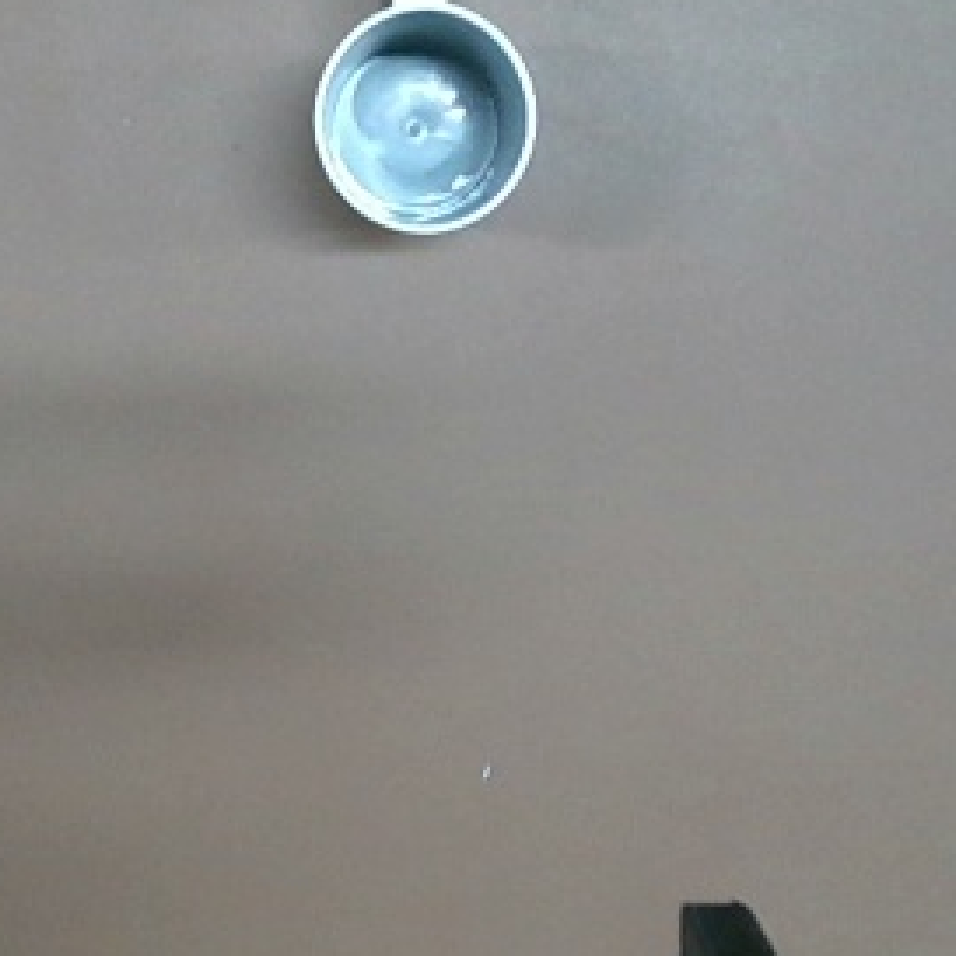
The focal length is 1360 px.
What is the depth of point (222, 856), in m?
0.65
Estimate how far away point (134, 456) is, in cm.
61.9
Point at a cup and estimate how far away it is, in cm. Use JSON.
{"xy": [425, 106], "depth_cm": 58.4}
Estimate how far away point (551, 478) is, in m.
0.62
